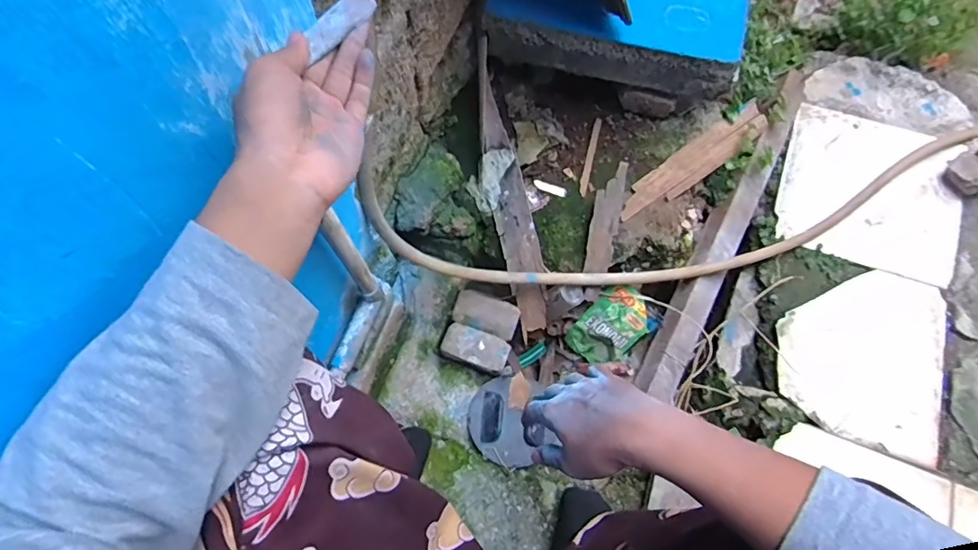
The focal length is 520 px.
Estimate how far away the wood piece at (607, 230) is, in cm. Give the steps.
Endpoints: (620, 161), (593, 299)
Real size: about 23.4 cm
Apparent size = sqrt((620 - 593)^2 + (299 - 161)^2) = 141 px
Depth = focal length * real size / apparent size = 520 * 23.4 / 141 = 86.3 cm
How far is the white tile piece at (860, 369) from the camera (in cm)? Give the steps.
Endpoints: (873, 270), (874, 450)
Real size: about 27.9 cm
Apparent size = sqrt((874 - 873)^2 + (450 - 270)^2) = 180 px
Depth = focal length * real size / apparent size = 520 * 27.9 / 180 = 80.6 cm
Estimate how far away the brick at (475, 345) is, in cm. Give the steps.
Endpoints: (440, 343), (510, 368)
Real size: about 11.9 cm
Apparent size = sqrt((510 - 440)^2 + (368 - 343)^2) = 74 px
Depth = focal length * real size / apparent size = 520 * 11.9 / 74 = 83.6 cm
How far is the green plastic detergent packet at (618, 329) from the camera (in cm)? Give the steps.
Endpoints: (637, 286), (574, 352)
Real size: about 15.5 cm
Apparent size = sqrt((637 - 574)^2 + (352 - 286)^2) = 91 px
Depth = focal length * real size / apparent size = 520 * 15.5 / 91 = 88.6 cm
